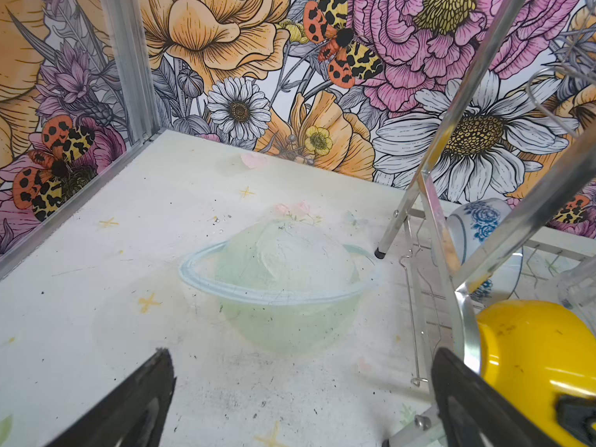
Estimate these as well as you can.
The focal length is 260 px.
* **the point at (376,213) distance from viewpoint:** 481 mm
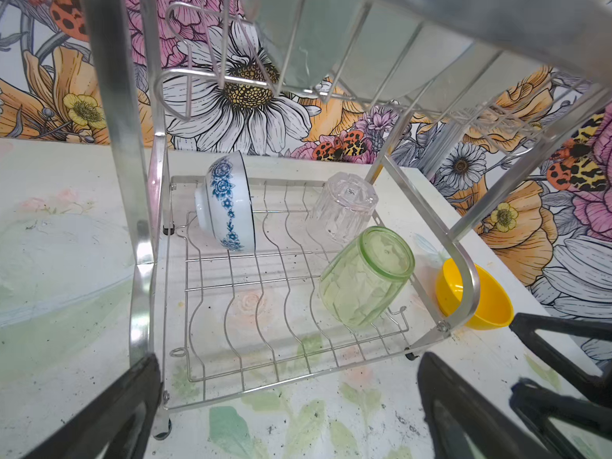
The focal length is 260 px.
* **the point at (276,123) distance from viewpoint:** 561 mm
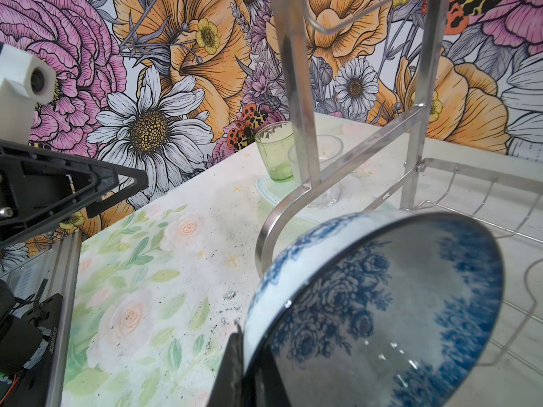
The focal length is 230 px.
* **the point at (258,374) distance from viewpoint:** 66 mm
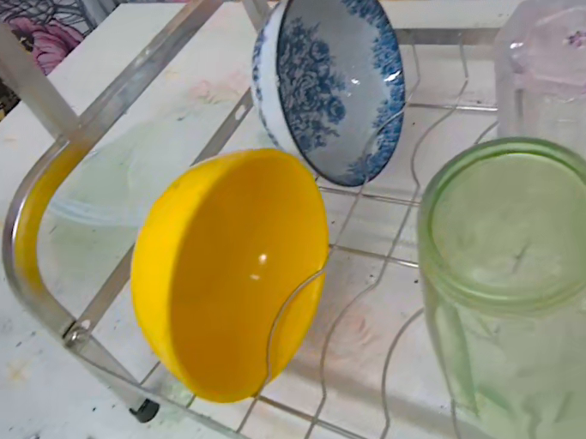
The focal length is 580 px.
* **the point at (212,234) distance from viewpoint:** 267 mm
